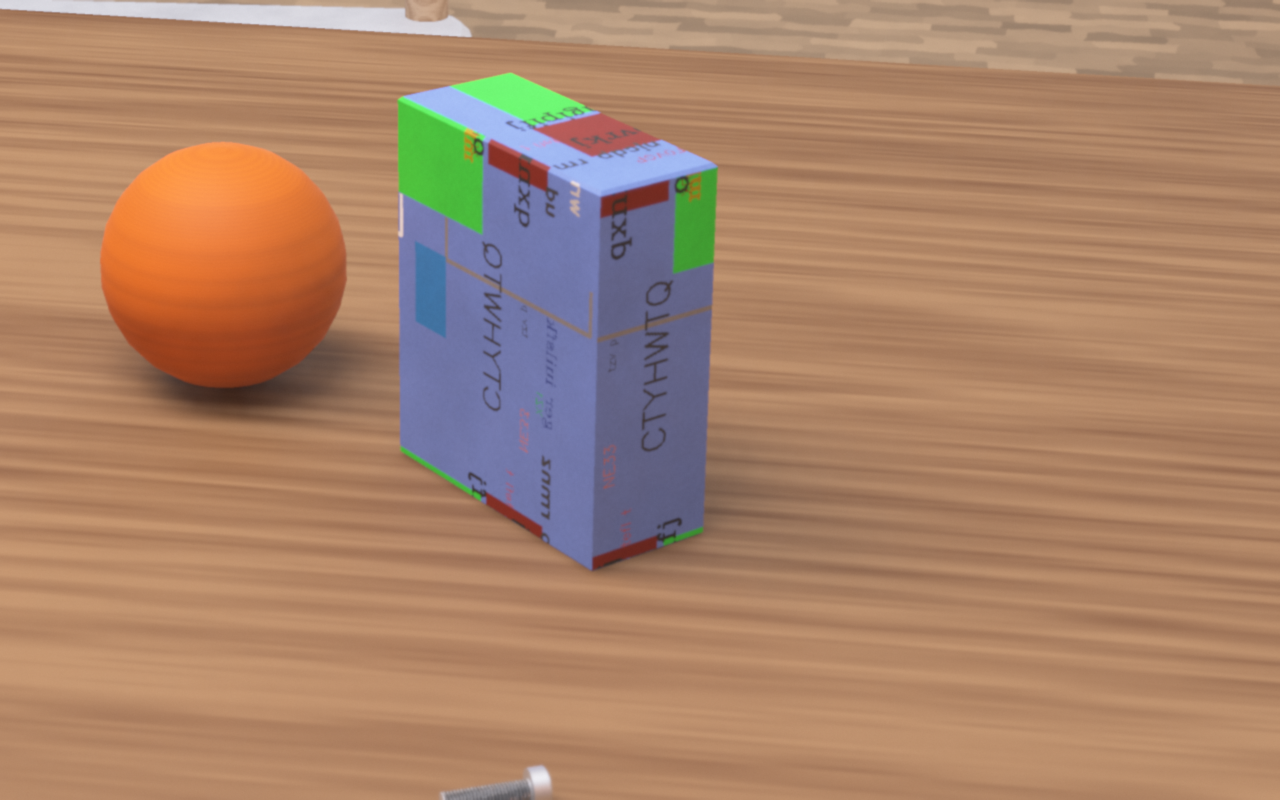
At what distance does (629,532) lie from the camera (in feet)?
2.010

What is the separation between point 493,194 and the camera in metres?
0.604

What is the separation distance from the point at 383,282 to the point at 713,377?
99mm

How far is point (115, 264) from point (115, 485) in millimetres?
55

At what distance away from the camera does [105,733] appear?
548 mm

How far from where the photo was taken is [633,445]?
23.80 inches

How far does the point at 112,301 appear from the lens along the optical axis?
2.197ft

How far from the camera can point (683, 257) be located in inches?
23.42

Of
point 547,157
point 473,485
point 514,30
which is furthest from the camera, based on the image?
point 514,30

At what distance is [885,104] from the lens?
888 millimetres

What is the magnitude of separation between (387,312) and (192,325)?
83 millimetres

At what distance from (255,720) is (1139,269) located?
12.34 inches

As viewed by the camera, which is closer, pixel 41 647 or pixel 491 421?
pixel 41 647

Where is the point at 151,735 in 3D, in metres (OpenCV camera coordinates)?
(-0.091, 0.062, 0.547)

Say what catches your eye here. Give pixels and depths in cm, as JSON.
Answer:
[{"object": "ball", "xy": [223, 265], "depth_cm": 65.5}]

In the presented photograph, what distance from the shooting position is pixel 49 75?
2.925 ft

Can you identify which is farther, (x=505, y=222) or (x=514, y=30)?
(x=514, y=30)

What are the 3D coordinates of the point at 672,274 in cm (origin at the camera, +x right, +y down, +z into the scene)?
(0.7, -2.5, 59.5)
